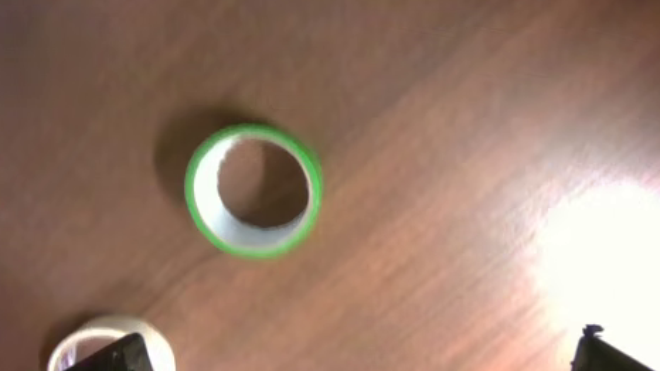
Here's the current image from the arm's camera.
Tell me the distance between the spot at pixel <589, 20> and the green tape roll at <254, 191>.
11.3 in
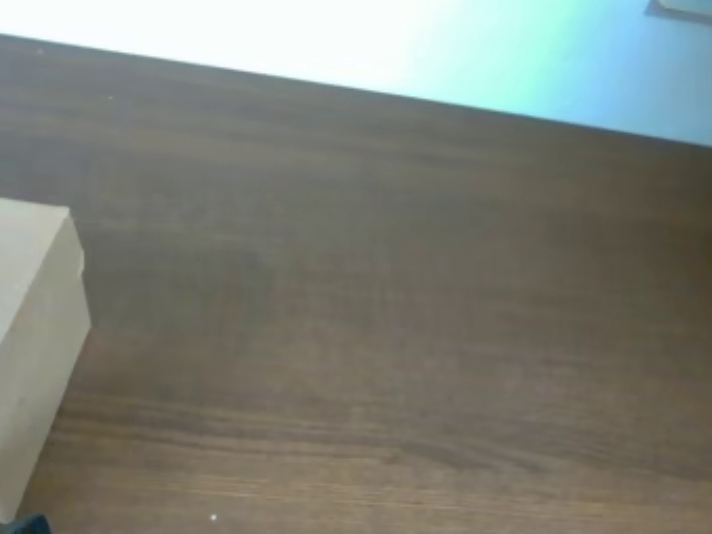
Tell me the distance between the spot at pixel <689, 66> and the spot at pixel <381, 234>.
15.5 in
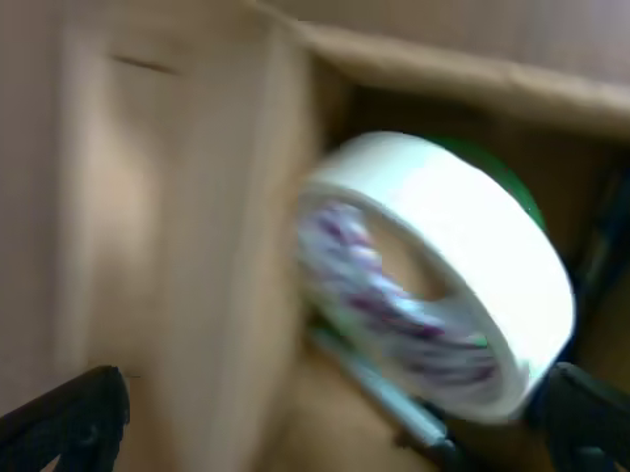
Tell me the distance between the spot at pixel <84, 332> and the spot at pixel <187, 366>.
2.8 in
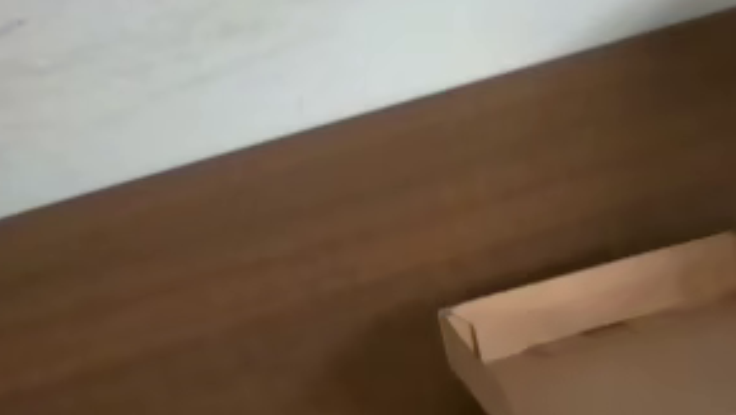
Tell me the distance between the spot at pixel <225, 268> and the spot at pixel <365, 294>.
4.0 in
